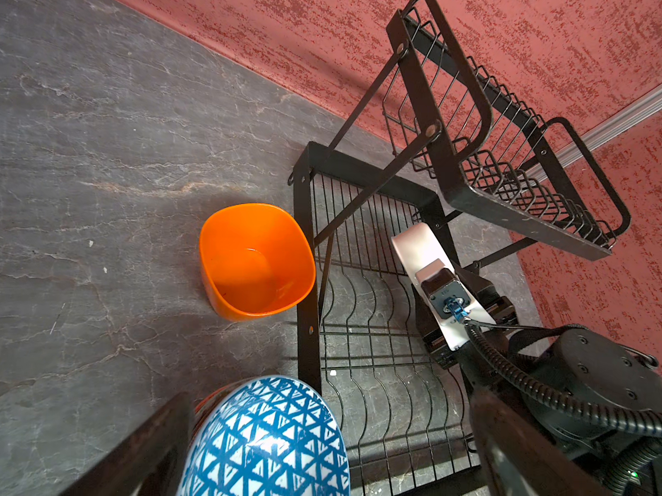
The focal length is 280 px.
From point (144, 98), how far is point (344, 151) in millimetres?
326

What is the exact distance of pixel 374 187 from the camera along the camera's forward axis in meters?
0.245

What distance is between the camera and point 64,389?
0.730ft

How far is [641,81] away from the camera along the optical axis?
0.585 meters

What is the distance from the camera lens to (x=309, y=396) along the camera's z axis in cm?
21.1

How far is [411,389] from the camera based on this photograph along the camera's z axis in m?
0.383

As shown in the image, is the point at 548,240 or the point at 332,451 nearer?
the point at 332,451

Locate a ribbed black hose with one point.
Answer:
(539, 387)

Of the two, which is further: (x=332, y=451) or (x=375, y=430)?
(x=375, y=430)

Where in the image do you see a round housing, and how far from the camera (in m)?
(595,369), 0.198 m

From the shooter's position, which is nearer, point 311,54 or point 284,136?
point 284,136

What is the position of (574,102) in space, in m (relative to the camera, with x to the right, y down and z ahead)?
(0.547, -0.307, 0.622)

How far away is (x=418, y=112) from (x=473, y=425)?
0.197 metres

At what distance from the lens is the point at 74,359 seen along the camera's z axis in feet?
0.764

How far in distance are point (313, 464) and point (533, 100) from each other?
0.761m

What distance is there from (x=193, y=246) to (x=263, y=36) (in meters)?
0.382

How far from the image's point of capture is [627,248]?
62.0 cm

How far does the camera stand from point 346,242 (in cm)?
41.9

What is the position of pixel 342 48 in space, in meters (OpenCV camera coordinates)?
(0.020, -0.340, 0.505)
